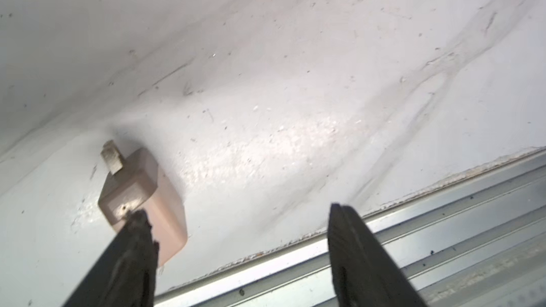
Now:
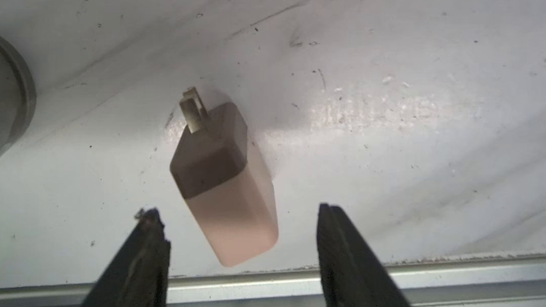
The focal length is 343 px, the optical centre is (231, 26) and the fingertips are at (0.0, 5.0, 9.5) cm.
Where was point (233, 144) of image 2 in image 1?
[147, 177]
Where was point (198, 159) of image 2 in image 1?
[120, 192]
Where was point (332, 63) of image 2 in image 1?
[216, 103]
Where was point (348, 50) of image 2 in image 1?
[225, 91]
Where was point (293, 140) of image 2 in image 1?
[195, 166]
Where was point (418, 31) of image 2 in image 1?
[270, 71]
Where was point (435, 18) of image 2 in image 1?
[280, 60]
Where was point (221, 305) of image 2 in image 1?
out of view
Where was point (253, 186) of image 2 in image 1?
[169, 210]
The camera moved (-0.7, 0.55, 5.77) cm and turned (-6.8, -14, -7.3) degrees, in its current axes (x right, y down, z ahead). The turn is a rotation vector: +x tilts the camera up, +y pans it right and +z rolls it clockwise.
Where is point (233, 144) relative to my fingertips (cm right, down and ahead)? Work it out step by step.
Same point in image 1: (147, 177)
Lens distortion: small, but non-square pixels can throw off triangulation
Depth by eye ≈ 12.6 cm
Right of the camera ≈ 0.0 cm
Down from the camera ≈ 4.1 cm
From the fingertips = (right, down, depth) − fingertips = (0.0, 4.1, 12.6) − (0.0, 5.0, 9.5) = (0.0, -0.9, 3.1) cm
If I closed now, would that point be between the fingertips? no
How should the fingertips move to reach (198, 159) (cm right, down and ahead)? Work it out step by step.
Same point in image 1: (120, 192)
Lens distortion: small, but non-square pixels can throw off triangulation
Depth by eye ≈ 12.5 cm
Right of the camera ≈ -1.2 cm
Down from the camera ≈ 4.6 cm
From the fingertips = (right, down, depth) − fingertips = (-1.2, 4.6, 12.5) − (0.0, 5.0, 9.5) = (-1.2, -0.4, 3.0) cm
If I closed now, would that point be between the fingertips? no
